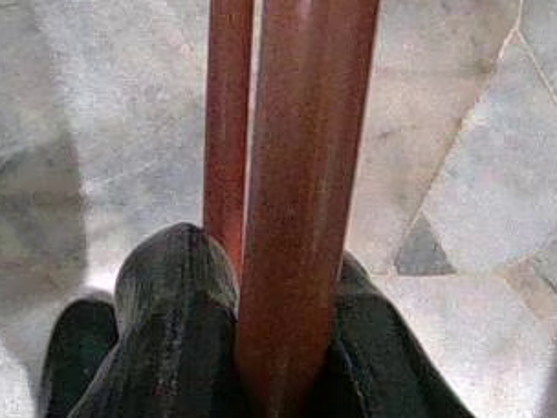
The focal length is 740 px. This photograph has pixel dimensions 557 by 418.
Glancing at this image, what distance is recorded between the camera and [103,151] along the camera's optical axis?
2.080 ft

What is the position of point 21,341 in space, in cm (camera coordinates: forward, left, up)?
(62.0, 22.1, -11.5)

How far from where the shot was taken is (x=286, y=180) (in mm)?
65

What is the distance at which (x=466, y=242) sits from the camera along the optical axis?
0.690 metres

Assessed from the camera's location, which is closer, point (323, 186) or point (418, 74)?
point (323, 186)

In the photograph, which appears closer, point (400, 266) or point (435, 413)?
point (435, 413)

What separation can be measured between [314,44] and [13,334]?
61.2cm

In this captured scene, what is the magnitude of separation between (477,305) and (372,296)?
0.637m

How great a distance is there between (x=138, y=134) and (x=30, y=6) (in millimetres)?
143

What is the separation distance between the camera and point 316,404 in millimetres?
71

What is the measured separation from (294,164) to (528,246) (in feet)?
2.201

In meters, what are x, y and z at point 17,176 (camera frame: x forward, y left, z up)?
(0.622, 0.224, 0.028)

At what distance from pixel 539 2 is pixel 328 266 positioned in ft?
2.290

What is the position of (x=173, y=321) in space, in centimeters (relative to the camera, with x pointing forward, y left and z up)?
(7.2, 1.0, -1.1)

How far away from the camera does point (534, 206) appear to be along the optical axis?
0.699m

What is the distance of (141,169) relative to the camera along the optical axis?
2.097ft

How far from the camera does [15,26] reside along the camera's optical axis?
0.624 meters

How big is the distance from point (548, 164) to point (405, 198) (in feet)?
0.431

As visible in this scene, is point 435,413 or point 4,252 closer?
point 435,413

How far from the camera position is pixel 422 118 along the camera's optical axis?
0.685m

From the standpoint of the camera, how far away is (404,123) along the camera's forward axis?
2.237 feet
